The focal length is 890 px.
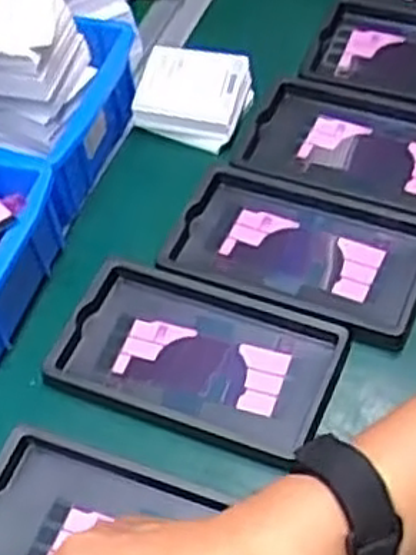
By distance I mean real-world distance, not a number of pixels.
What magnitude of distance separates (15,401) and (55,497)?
70 mm

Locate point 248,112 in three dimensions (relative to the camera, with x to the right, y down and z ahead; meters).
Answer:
(0.028, -0.114, 0.636)

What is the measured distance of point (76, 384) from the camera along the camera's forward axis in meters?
0.515

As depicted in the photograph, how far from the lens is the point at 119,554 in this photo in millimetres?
367

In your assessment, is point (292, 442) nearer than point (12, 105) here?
Yes

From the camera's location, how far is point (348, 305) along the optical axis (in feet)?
1.759

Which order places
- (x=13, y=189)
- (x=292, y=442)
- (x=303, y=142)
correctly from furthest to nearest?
(x=303, y=142)
(x=13, y=189)
(x=292, y=442)

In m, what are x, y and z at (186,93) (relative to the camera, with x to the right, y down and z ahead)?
(-0.014, -0.124, 0.628)

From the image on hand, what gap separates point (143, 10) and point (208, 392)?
1.159 feet

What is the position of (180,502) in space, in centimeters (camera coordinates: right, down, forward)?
(-1.5, 11.9, 46.5)

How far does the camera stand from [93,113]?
0.617 m

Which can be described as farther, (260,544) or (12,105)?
(12,105)

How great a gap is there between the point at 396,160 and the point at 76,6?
9.68 inches

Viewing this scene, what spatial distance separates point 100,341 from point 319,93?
245mm

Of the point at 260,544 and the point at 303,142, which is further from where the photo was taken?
the point at 303,142

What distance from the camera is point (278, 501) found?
1.229 feet

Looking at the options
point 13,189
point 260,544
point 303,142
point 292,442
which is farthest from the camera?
point 303,142

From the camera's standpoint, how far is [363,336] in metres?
0.519

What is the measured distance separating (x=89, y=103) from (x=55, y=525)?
0.287 m

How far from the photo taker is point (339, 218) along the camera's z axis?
22.93 inches

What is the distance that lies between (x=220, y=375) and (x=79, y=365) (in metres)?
0.084

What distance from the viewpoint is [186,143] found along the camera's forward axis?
637 mm

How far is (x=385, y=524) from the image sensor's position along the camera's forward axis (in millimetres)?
365
